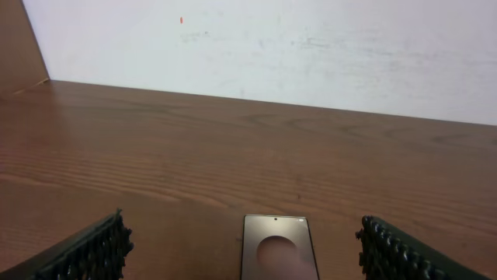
- how much to nudge the hand left or right for the phone
A: 0.030 m right
B: 0.030 m left
- A
- In the wrist camera's image, what's the vertical gap between the phone and the gripper's pointing direction?
A: 0.155 m up
B: 0.155 m down
- B
- How far is the phone in front of your fingers, counting only the direction they point?
A: 0.065 m
B: 0.111 m
C: 0.190 m
D: 0.038 m
- B
